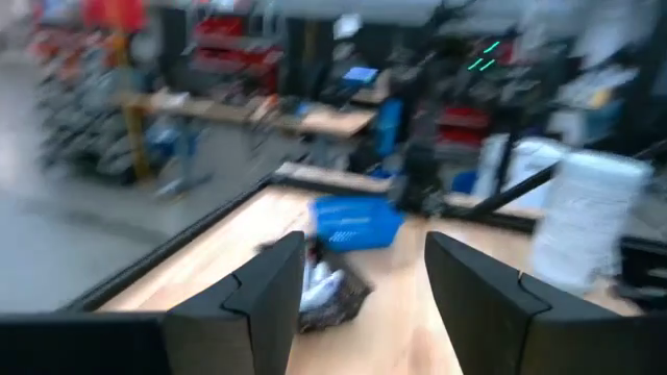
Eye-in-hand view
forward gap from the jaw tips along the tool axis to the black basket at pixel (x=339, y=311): 0.239 meters
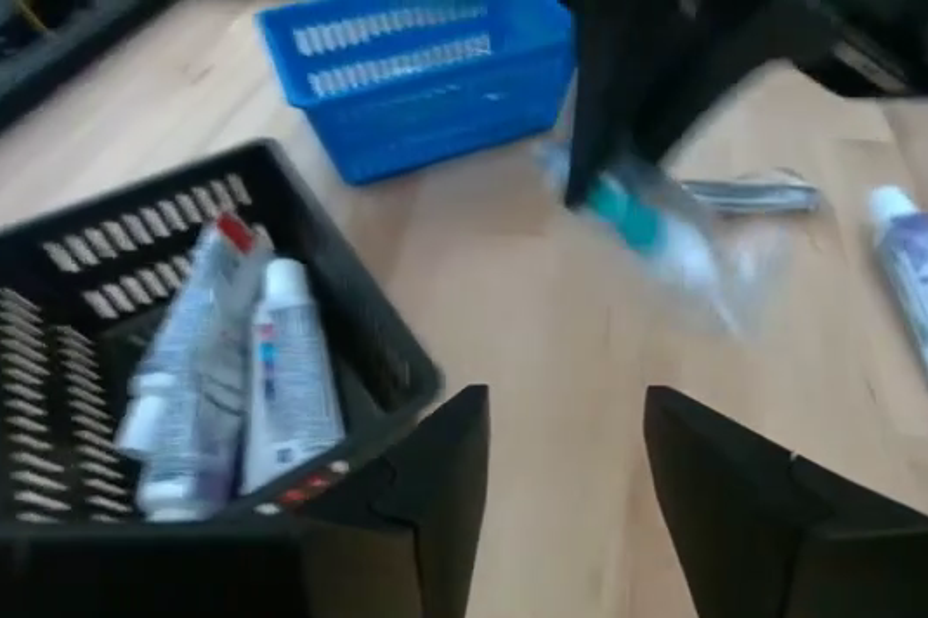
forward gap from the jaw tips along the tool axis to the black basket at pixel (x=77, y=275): 0.112 meters
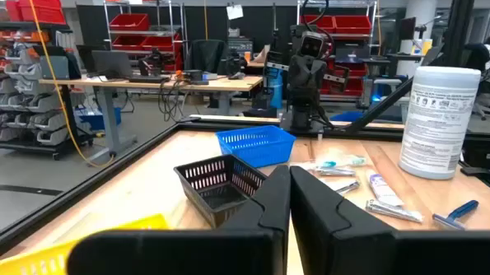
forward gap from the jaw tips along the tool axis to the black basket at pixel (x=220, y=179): 0.334 meters
